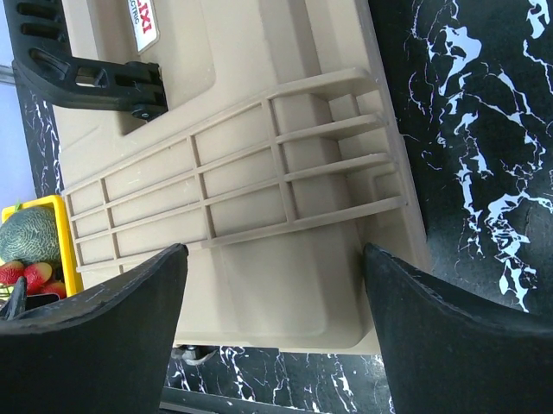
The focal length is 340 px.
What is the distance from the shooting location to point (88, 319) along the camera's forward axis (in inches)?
2.80

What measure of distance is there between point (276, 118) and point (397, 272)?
0.078 meters

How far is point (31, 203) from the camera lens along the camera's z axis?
1.994ft

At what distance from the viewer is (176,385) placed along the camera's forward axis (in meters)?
0.538

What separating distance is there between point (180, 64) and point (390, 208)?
0.479 feet

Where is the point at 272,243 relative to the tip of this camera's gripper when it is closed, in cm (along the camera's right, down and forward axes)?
(-0.1, -0.5, 0.2)

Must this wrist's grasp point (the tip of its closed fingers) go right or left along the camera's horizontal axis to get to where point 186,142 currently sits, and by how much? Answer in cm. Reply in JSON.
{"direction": "left", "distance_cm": 4.5}

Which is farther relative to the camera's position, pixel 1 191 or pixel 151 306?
pixel 1 191

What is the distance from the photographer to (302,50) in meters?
0.146

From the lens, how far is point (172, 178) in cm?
17.3

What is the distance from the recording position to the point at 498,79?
275 millimetres

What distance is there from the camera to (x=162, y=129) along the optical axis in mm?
179

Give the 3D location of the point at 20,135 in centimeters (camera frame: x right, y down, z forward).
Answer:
(-59.6, -17.2, 76.7)

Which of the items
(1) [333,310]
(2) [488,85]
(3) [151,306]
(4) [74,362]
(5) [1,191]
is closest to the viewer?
(4) [74,362]

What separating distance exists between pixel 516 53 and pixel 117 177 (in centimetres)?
31.3

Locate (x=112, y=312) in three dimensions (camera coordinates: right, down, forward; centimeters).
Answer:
(-4.0, 2.5, 8.1)

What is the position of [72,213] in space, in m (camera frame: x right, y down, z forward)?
(-0.144, 0.002, 0.232)

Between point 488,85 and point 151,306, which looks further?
point 488,85

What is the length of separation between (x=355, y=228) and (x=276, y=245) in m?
0.036

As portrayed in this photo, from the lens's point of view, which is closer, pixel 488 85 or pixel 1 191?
pixel 488 85

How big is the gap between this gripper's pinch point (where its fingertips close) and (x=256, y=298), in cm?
2.6

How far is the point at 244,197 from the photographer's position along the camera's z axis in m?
0.154

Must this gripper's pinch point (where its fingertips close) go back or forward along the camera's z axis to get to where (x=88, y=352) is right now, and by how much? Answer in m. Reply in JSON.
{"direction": "back", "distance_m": 0.079}

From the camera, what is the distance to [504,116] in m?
0.275

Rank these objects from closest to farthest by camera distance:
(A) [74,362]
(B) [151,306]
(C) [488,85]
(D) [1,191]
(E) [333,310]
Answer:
(A) [74,362]
(B) [151,306]
(E) [333,310]
(C) [488,85]
(D) [1,191]

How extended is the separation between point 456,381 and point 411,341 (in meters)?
0.023
